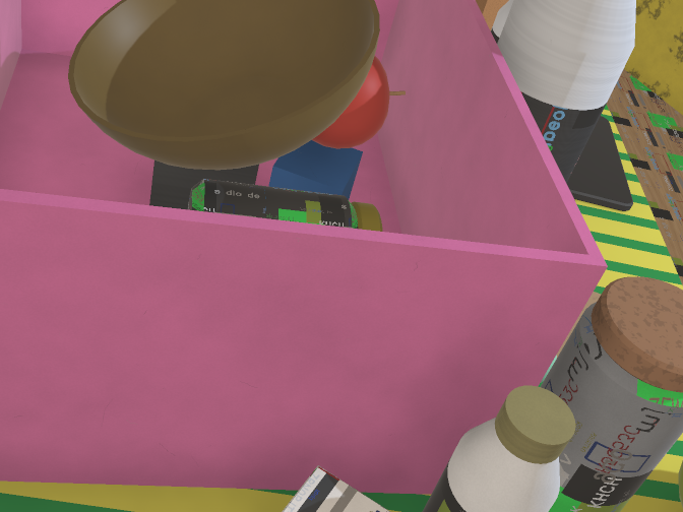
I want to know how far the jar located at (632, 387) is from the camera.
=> ~38.4 cm.
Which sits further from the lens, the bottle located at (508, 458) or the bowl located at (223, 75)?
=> The bowl.
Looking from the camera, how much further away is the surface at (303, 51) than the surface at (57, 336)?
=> ~15.4 cm.
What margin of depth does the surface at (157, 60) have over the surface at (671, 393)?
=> ~11.3 cm.
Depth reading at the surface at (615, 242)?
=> ~67.4 cm.
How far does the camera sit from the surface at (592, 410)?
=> ~40.2 cm.
